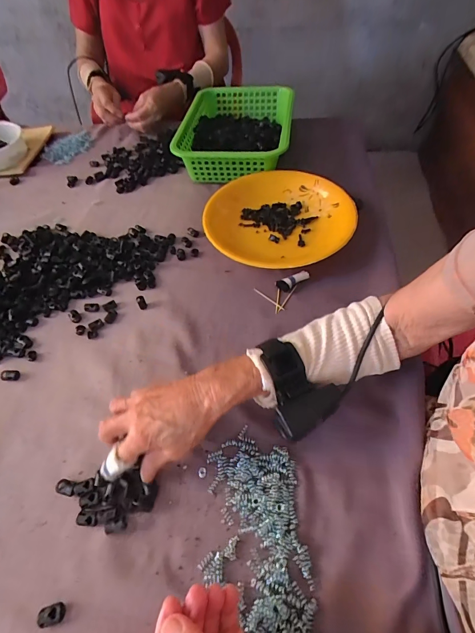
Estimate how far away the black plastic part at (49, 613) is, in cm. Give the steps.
Opposite edges: (36, 621), (66, 610)
Actual size ~ 2.8 cm
Size in the image = sqrt((66 - 36)**2 + (621 - 610)**2) = 32 px
Focal length ~ 330 px
Depth = focal length * actual size / size in the image = 330 * 2.8 / 32 = 28.9 cm
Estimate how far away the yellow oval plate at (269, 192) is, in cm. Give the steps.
Opposite edges: (202, 219), (358, 219)
Actual size ~ 26.2 cm
Size in the image = 358 - 202 = 156 px
Depth = focal length * actual size / size in the image = 330 * 26.2 / 156 = 55.4 cm
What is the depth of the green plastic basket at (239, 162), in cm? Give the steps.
Opposite edges: (170, 141), (290, 141)
Actual size ~ 25.8 cm
Size in the image = 290 - 170 = 120 px
Depth = focal length * actual size / size in the image = 330 * 25.8 / 120 = 71.0 cm
